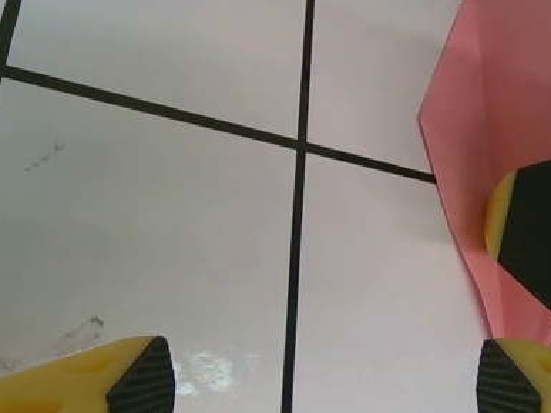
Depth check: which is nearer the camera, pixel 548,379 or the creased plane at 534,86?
That's pixel 548,379.
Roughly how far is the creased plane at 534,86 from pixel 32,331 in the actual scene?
approx 22.1 centimeters
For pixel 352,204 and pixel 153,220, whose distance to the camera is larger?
Pixel 352,204 sits farther back.
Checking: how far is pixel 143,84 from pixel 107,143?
Straight line: 2.3 centimeters.
